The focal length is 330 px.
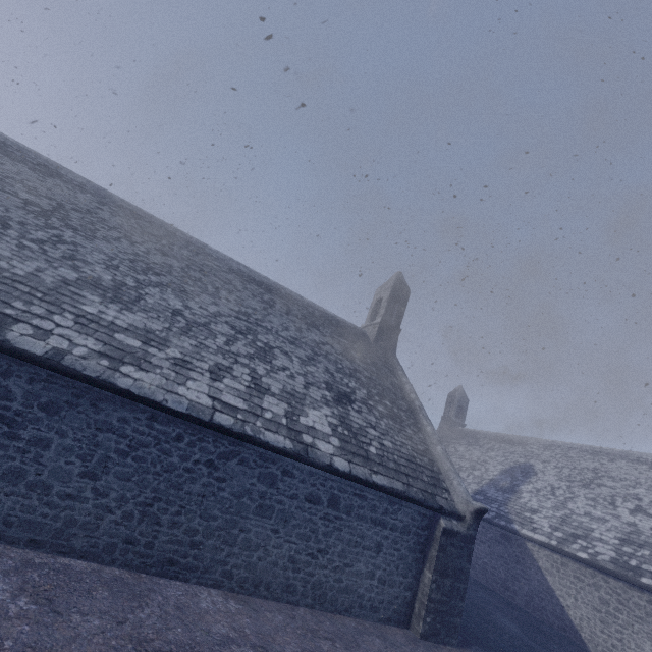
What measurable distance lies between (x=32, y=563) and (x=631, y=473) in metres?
24.3

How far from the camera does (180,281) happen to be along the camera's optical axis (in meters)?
10.4

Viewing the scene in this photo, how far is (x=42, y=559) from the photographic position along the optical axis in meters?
5.32

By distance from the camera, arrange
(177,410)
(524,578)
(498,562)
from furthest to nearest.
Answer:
(498,562), (524,578), (177,410)

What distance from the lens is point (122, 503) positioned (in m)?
6.08

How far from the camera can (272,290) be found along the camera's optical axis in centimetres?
1417

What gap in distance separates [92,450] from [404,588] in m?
7.88

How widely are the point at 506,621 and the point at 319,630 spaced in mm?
9504

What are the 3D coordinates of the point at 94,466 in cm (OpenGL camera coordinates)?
(-427, -258, -600)

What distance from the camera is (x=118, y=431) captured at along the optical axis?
20.5ft

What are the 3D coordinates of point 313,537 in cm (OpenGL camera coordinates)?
(-29, -481, -742)

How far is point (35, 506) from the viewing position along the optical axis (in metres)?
5.57

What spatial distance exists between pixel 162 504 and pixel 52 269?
5952mm

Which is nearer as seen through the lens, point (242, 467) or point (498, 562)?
point (242, 467)

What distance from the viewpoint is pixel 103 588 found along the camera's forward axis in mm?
5219

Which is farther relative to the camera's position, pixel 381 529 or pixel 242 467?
pixel 381 529

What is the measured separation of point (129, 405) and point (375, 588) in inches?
278

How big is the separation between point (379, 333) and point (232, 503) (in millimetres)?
10650

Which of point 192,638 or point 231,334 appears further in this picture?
point 231,334

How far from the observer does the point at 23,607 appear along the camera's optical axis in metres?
4.27

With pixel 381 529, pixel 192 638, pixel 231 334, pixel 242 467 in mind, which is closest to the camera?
pixel 192 638

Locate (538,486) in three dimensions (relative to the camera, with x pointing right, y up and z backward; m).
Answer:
(11.98, -9.05, -18.39)

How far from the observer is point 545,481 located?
61.1ft
